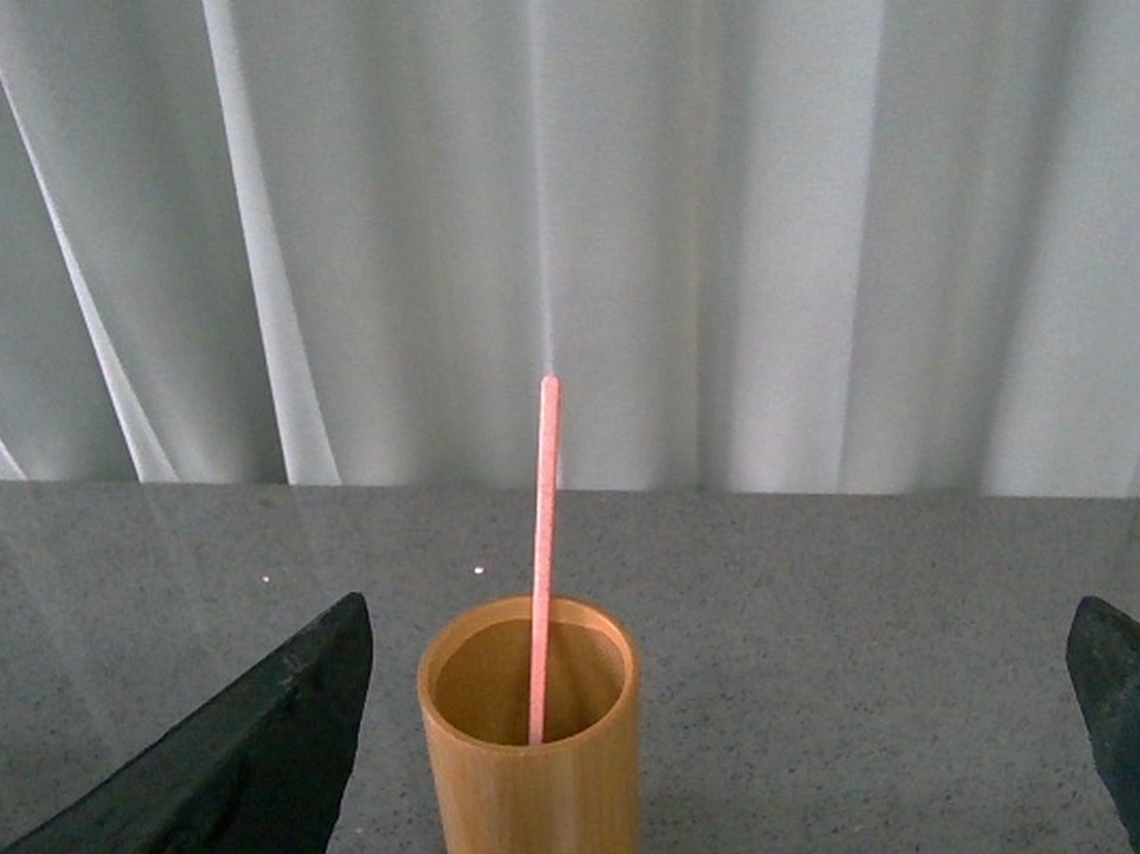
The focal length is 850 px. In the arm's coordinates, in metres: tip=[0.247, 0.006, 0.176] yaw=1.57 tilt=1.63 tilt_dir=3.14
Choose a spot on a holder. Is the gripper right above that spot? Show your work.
Holder: pixel (531, 761)
Spot straight below the gripper: below the picture
Offset right in the picture ≈ -0.047 m
Offset up in the picture ≈ 0.122 m
Picture right, in the arm's axes = (cos(yaw), sin(yaw)) = (cos(1.57), sin(1.57)) = (0.001, 1.000)
Picture up, in the arm's axes = (-sin(yaw), cos(yaw)) = (-1.000, 0.001)
Move = offset right × picture right + offset up × picture up = -0.047 × (0.001, 1.000) + 0.122 × (-1.000, 0.001) = (-0.122, -0.047) m
Goal = tip + move = (0.247, 0.006) + (-0.122, -0.047) = (0.125, -0.041) m
Distance to move = √((-0.122)² + (-0.047)²) = 0.131 m
Lined up (within 0.02 m)? 0.131 ≥ 0.02, so no
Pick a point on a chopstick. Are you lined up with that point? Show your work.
Chopstick: pixel (544, 548)
Spot straight below the gripper: below the picture
Offset right in the picture ≈ -0.048 m
Offset up in the picture ≈ 0.200 m
Picture right, in the arm's axes = (cos(yaw), sin(yaw)) = (cos(1.57), sin(1.57)) = (0.001, 1.000)
Picture up, in the arm's axes = (-sin(yaw), cos(yaw)) = (-1.000, 0.001)
Move = offset right × picture right + offset up × picture up = -0.048 × (0.001, 1.000) + 0.200 × (-1.000, 0.001) = (-0.200, -0.048) m
Goal = tip + move = (0.247, 0.006) + (-0.200, -0.048) = (0.047, -0.042) m
Distance to move = √((-0.200)² + (-0.048)²) = 0.206 m
Lined up (within 0.02 m)? 0.206 ≥ 0.02, so no
